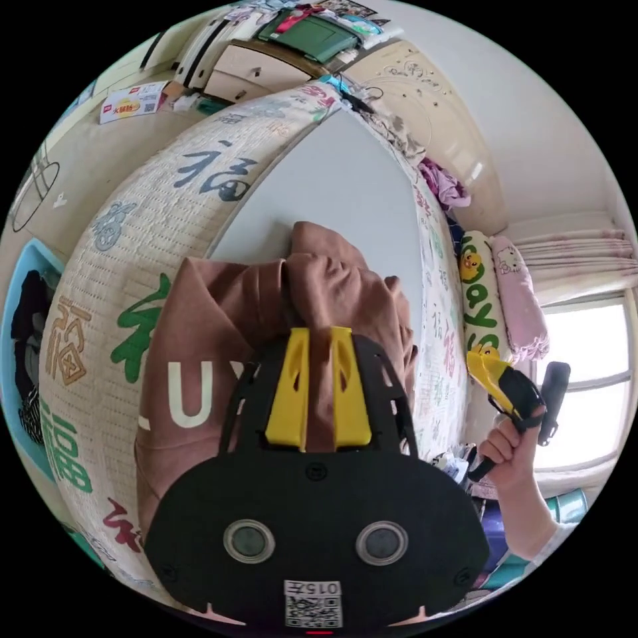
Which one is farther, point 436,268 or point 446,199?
point 446,199

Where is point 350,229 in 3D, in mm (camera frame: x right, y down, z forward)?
(54, -181, 323)

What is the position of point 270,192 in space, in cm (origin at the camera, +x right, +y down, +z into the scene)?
(-7.3, -18.9, 21.9)

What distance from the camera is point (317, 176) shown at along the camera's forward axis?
283mm

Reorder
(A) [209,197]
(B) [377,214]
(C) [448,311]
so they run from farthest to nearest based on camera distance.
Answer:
(C) [448,311]
(B) [377,214]
(A) [209,197]

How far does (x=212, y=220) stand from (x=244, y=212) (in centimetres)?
4.1

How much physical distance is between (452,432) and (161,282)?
4.233 ft

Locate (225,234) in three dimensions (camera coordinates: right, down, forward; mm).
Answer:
(-109, -103, 180)

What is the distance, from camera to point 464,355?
1019 millimetres

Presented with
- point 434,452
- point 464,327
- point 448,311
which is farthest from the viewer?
point 464,327

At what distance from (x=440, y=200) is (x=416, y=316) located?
1.36 metres

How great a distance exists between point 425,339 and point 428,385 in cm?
14.9

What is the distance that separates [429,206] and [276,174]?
1.12 meters

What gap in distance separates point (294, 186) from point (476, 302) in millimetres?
1330

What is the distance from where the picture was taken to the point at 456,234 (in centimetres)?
122.5

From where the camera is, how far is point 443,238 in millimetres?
964

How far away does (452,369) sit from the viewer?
2.500 ft

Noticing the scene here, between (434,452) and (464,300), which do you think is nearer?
(434,452)

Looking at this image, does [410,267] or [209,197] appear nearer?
[209,197]

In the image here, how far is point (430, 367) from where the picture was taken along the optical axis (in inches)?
21.31

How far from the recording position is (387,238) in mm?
418

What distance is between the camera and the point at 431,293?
2.051ft

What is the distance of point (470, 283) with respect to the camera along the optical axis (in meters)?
1.07
